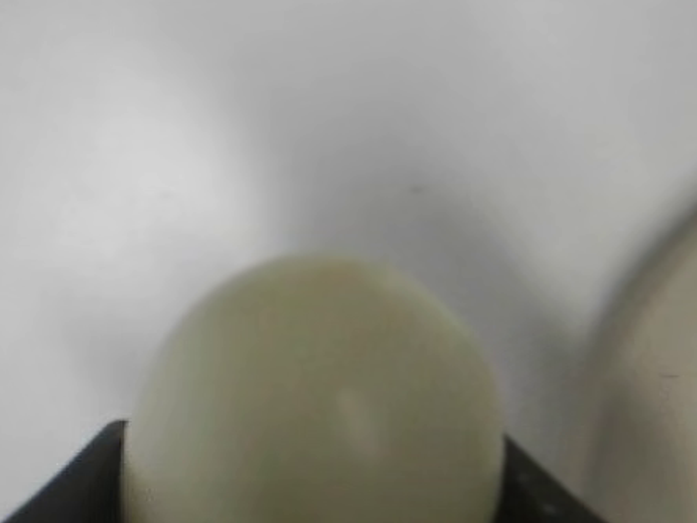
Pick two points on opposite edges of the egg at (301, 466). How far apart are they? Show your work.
Real span ≈ 4.9 cm
Opposite edges: (124, 466), (501, 466)
Apparent span = 501 - 124 = 377 px
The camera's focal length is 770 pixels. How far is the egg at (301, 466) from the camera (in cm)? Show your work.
Distance = focal length · real span / apparent span = 770 · 4.9 / 377 = 10.0 cm
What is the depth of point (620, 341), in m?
0.215
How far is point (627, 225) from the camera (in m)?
0.223
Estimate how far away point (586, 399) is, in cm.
21.8
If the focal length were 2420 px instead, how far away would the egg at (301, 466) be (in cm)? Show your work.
Distance = focal length · real span / apparent span = 2420 · 4.9 / 377 = 31.5 cm
